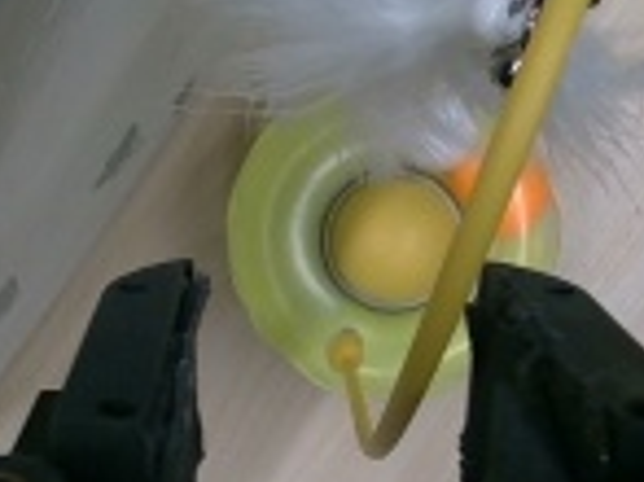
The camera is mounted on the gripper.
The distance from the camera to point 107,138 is 20.1 centimetres.
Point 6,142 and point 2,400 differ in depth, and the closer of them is point 6,142.
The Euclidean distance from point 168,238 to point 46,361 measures 5.8 centimetres.
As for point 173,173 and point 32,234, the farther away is point 173,173.
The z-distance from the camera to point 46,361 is 30.5 centimetres.
